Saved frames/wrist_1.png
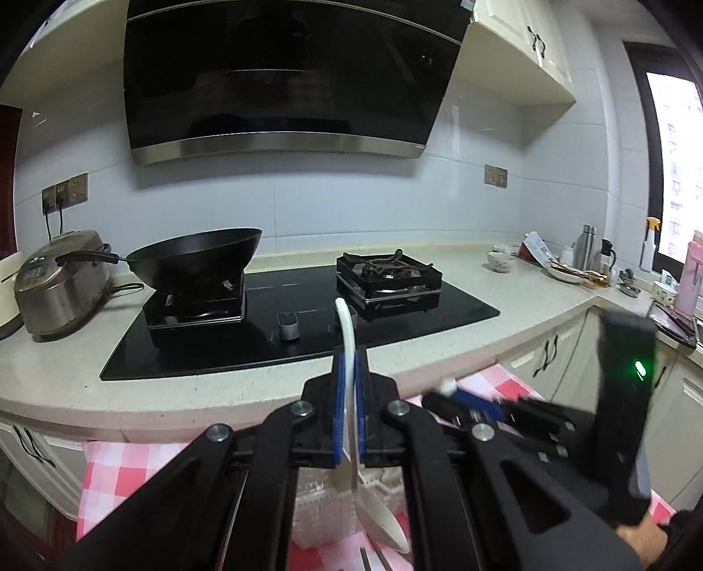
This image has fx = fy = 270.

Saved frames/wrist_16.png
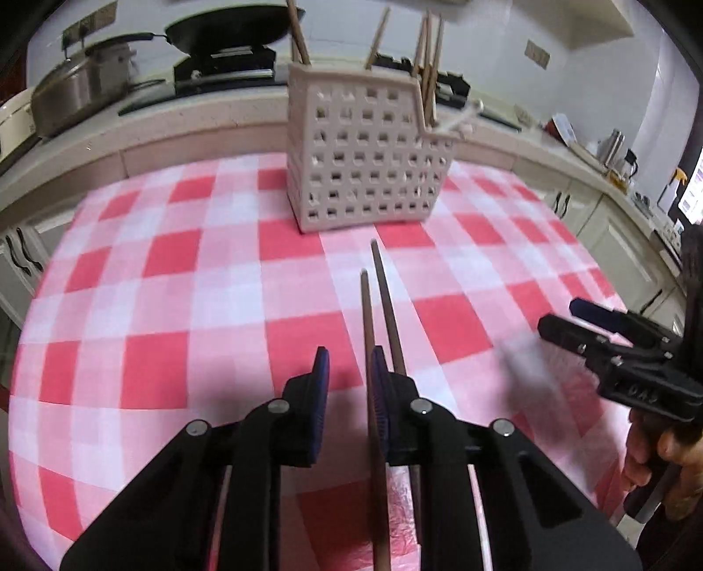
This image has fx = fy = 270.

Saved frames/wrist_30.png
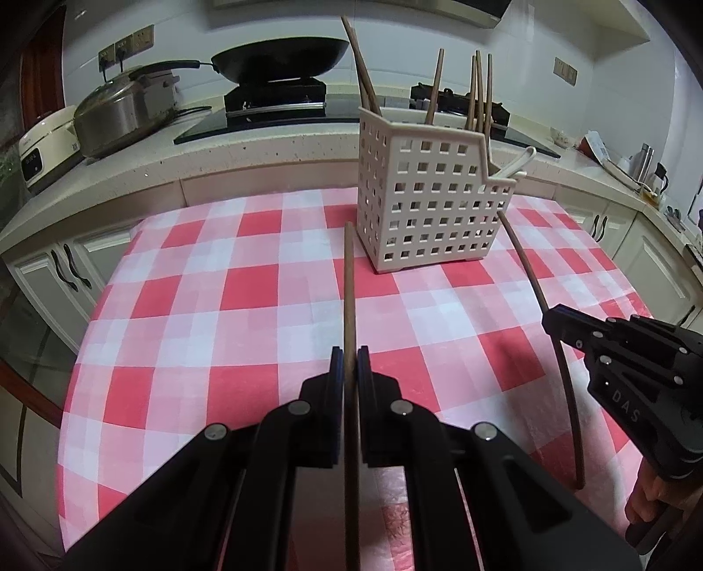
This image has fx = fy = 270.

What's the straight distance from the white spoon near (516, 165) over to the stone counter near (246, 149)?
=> 32.1 cm
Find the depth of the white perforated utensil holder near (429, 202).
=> 21.7 cm
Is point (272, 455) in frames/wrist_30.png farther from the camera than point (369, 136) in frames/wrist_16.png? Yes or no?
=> No
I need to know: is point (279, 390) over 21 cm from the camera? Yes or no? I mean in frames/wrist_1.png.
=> Yes
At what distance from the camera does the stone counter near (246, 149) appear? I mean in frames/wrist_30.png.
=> 30.8 cm
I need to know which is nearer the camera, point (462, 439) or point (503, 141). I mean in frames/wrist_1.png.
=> Point (462, 439)
